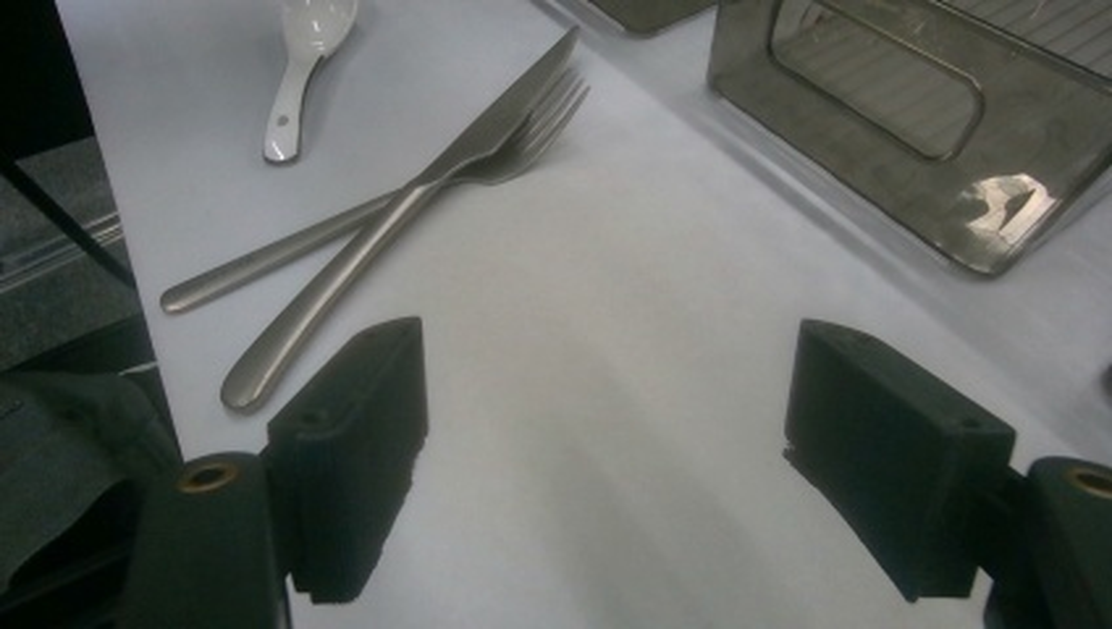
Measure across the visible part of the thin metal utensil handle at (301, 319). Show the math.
True span ~ 10.6 cm
Edges: (230, 404), (416, 184)
Span in the image = sqrt((416 - 230)**2 + (404 - 184)**2) = 288 px
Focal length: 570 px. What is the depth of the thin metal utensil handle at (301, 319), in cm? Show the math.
Distance = focal length * true span / span in the image = 570 * 10.6 / 288 = 21.0 cm
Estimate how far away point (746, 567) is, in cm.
15.8
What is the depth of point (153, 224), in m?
0.245
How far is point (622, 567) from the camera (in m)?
0.160
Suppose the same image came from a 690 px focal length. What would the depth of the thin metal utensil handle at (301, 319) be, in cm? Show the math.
Distance = focal length * true span / span in the image = 690 * 10.6 / 288 = 25.4 cm
